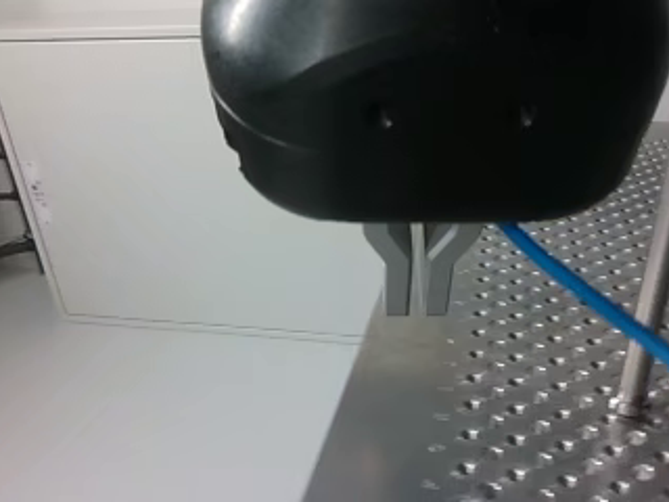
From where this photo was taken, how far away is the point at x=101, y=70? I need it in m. approx. 1.30 m
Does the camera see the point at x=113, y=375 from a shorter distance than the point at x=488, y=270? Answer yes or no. no
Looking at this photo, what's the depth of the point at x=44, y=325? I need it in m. approx. 1.64 m
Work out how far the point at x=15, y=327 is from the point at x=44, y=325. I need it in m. approx. 0.07 m
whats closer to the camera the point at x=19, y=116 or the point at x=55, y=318 the point at x=19, y=116
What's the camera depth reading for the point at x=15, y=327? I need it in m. approx. 1.64 m
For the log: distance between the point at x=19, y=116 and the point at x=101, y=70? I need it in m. approx. 0.24 m
